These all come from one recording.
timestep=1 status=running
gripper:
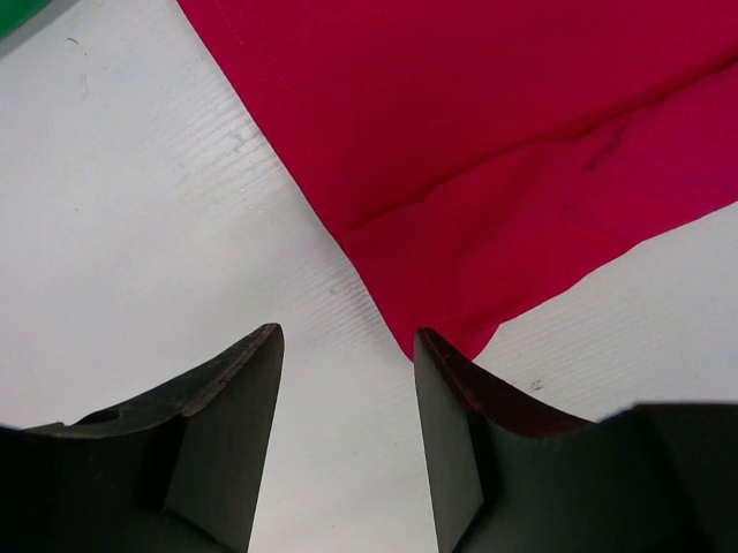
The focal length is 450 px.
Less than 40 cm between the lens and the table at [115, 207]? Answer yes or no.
yes
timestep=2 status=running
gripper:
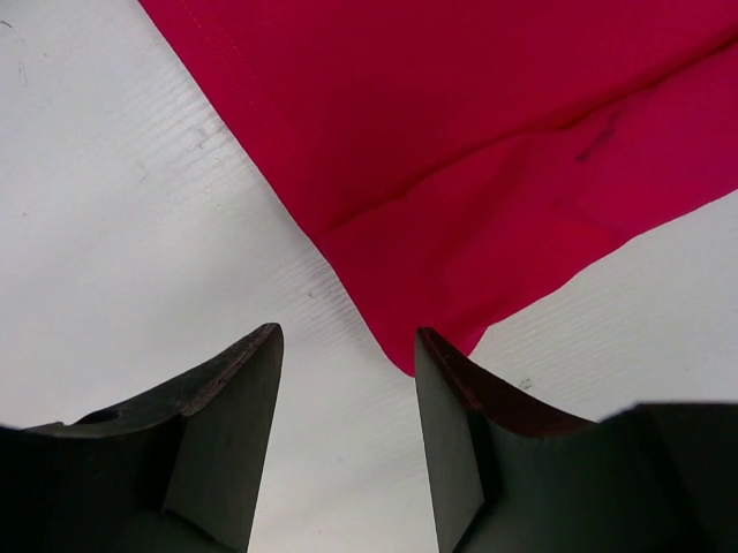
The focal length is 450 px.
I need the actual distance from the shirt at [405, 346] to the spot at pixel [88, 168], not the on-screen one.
15.7 cm
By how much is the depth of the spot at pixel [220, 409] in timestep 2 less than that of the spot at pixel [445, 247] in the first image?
11.5 cm
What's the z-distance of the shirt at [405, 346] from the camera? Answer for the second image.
21.2 cm
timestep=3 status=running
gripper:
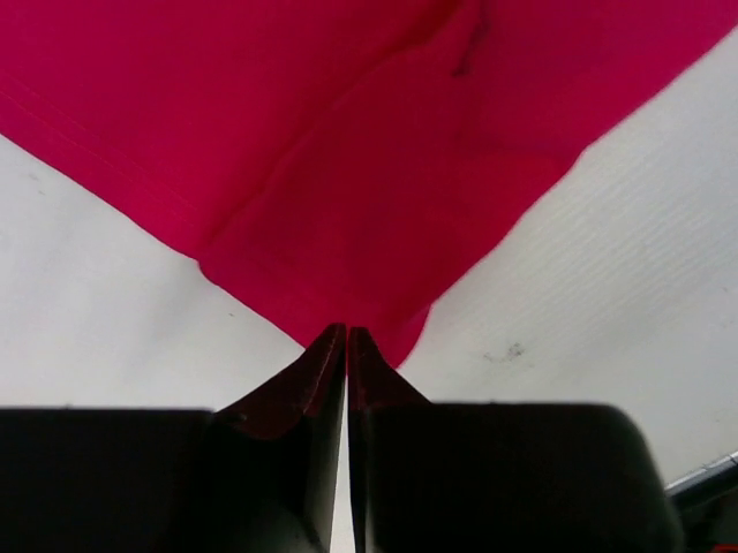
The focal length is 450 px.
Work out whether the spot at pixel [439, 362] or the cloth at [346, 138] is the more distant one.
the spot at pixel [439, 362]
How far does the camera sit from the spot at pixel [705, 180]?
15.1 cm
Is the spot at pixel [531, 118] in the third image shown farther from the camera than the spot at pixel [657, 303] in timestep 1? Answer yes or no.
no
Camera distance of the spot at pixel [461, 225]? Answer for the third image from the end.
20.2 cm
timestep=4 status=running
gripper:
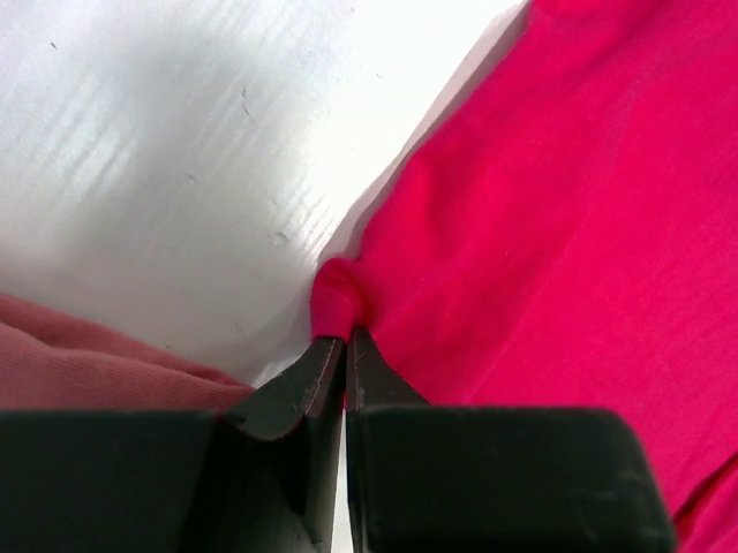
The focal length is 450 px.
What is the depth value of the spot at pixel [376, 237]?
13.9 cm
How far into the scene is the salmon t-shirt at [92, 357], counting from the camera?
10.8 cm
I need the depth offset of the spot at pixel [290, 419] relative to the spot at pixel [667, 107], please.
-9.2 cm
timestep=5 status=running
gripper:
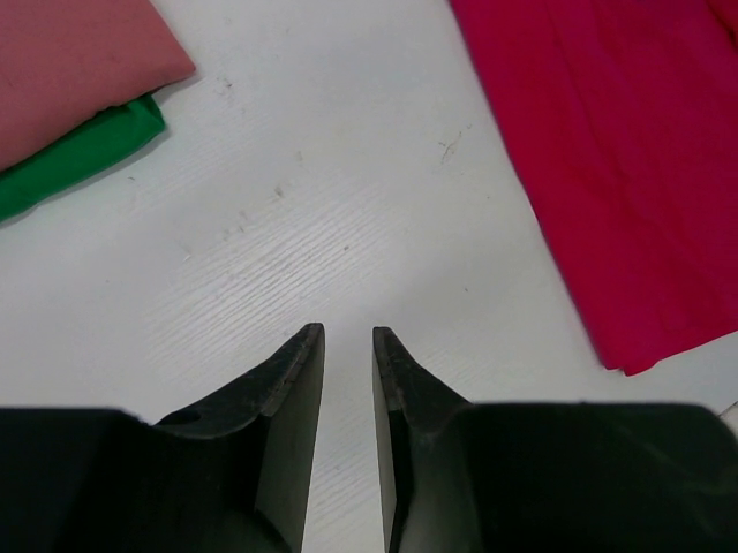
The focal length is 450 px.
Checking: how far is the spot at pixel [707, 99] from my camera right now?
35.1 cm
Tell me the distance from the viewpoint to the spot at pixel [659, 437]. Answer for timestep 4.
23.0 cm
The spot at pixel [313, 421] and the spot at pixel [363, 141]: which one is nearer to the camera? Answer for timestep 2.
the spot at pixel [363, 141]
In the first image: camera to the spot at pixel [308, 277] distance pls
22.3 cm
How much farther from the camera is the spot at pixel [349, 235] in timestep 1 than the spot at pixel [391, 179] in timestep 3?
6.1 cm
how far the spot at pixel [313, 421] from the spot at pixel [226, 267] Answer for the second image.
9.7 cm
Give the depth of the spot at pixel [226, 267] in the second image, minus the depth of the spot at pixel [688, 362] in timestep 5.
-13.8 cm
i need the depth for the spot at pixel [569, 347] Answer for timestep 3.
19.1 cm
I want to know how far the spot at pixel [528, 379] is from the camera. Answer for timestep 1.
24.0 cm
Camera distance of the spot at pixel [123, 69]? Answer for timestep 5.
28.1 cm
